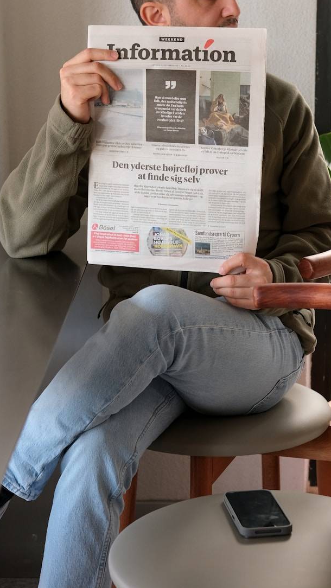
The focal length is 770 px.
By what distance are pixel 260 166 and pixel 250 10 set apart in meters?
0.71

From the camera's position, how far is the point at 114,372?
3.55 ft

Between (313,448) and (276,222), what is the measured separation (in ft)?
1.38

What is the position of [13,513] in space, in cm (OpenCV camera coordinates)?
(-35, 51, 182)

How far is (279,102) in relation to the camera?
1.40m

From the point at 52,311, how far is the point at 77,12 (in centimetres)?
95

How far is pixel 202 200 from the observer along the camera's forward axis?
1.21 m

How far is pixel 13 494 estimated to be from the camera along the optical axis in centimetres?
118

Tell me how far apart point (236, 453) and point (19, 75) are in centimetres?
107

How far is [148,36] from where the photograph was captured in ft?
3.81

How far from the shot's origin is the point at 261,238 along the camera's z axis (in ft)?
4.68

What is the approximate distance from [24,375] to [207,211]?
0.51 m

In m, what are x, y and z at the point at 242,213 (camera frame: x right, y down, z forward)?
(0.12, -0.13, 1.21)

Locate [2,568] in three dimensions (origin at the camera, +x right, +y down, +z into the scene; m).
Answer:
(-0.38, 0.64, 1.83)

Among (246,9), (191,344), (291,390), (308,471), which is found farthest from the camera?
(308,471)

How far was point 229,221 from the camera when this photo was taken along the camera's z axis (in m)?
1.22

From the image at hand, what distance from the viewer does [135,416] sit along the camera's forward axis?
3.76 feet

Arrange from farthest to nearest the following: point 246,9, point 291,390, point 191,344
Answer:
point 246,9, point 291,390, point 191,344

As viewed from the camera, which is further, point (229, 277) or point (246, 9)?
point (246, 9)

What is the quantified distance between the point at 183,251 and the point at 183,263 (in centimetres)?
2

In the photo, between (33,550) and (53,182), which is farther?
(33,550)

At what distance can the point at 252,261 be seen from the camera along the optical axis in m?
1.23
